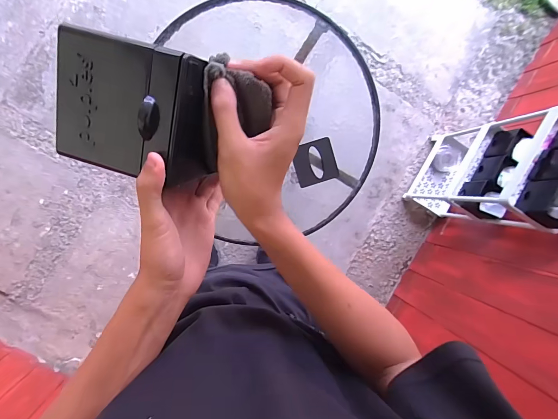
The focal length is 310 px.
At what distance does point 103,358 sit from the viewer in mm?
303

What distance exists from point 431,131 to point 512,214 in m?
0.617

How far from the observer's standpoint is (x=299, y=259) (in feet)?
1.030

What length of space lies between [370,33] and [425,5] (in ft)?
0.903

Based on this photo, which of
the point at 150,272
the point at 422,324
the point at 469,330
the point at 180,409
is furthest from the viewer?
the point at 422,324

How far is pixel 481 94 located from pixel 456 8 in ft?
1.419

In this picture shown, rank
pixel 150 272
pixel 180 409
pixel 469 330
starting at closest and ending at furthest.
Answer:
pixel 180 409
pixel 150 272
pixel 469 330

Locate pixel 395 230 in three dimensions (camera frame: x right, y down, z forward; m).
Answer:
(0.587, 0.107, 1.587)

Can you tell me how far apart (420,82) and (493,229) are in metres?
0.775

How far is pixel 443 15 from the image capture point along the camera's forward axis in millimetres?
1518

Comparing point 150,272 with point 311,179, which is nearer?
point 150,272

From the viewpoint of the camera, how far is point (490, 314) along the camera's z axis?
3.804ft

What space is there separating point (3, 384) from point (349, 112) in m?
1.583

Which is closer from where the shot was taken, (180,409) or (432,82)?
(180,409)

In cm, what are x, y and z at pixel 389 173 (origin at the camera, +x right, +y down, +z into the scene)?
(53.6, -17.4, 153.6)

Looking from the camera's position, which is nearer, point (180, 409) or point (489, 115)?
point (180, 409)

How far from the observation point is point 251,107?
273mm

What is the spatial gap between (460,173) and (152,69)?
127.4 cm

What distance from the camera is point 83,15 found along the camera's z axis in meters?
1.311

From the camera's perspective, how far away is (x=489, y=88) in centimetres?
161.2

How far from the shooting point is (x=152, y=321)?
30.4 centimetres

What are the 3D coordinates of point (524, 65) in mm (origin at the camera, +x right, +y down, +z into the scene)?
(1251, -733, 1619)

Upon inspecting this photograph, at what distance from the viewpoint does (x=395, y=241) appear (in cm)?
158.7
